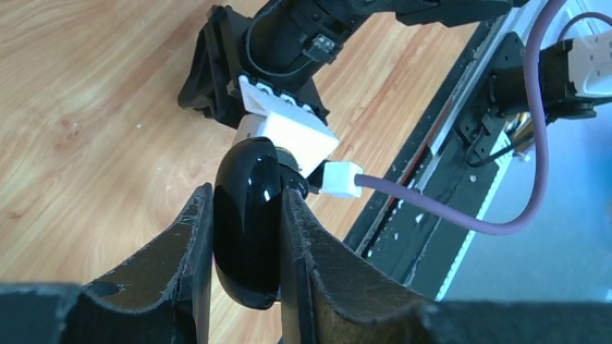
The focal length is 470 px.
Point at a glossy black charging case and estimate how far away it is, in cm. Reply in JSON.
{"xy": [249, 230], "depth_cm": 13.3}
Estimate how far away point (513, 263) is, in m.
0.643
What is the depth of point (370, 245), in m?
0.521
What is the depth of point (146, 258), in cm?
9.2
